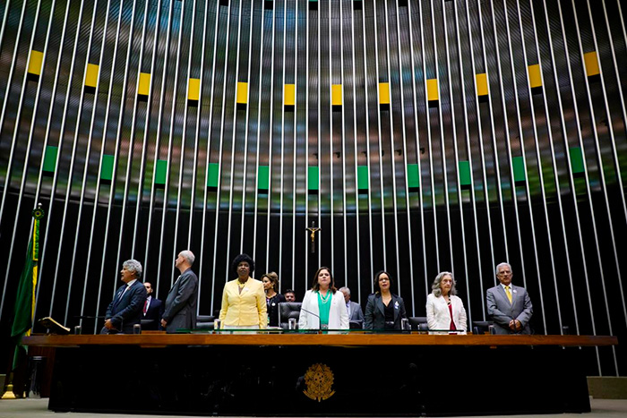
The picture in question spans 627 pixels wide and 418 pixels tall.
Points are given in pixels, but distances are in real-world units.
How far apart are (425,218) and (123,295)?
6711 mm

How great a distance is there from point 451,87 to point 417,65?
862 mm

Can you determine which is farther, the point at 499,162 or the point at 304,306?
the point at 499,162

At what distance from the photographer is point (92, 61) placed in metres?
10.5

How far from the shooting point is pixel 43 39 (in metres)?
10.1

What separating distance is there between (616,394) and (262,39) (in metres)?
9.30

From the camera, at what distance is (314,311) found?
17.4ft

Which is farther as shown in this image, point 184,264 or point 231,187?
point 231,187

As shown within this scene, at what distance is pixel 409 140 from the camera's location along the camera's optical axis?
11070mm

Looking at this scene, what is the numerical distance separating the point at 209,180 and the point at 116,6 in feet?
13.1

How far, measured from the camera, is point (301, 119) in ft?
37.1

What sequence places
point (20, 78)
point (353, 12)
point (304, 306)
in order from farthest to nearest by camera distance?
point (353, 12), point (20, 78), point (304, 306)

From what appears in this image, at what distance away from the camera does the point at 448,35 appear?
36.6 feet

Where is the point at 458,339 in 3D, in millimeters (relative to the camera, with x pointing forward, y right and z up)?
(4414, 1196, -1081)

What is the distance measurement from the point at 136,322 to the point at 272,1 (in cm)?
849

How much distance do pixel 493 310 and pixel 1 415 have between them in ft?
15.5

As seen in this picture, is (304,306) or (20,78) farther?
(20,78)

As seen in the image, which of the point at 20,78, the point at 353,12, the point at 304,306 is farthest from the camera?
the point at 353,12

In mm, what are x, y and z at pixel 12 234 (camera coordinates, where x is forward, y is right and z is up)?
(9180, -5165, -446)

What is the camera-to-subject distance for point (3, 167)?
30.9 feet

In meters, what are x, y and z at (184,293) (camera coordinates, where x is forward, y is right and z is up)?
(5.30, -1.28, -0.84)

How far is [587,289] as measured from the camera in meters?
9.27

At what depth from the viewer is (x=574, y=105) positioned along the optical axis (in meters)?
10.1
